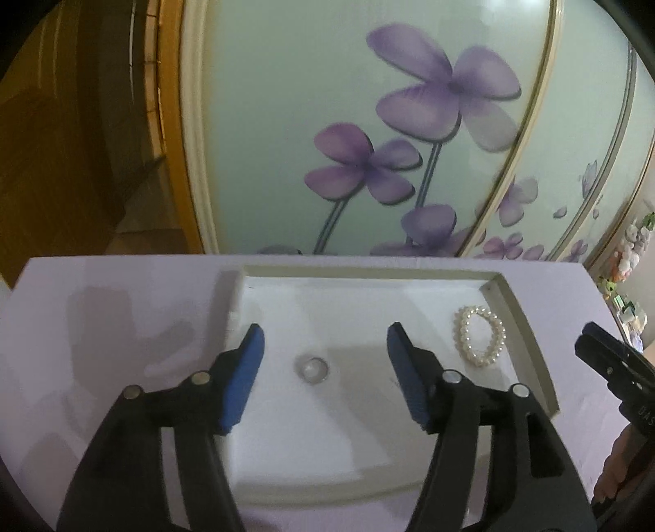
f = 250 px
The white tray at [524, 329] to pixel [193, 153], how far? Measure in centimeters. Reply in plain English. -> My estimate is 63.0 centimeters.
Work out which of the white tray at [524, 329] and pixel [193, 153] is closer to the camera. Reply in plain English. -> The white tray at [524, 329] is in front.
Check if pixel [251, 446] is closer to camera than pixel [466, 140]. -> Yes.
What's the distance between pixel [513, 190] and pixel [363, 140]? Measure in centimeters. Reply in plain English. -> It comes to 58.6 centimeters.
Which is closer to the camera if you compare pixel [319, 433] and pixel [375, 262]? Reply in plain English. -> Pretty sure it's pixel [319, 433].
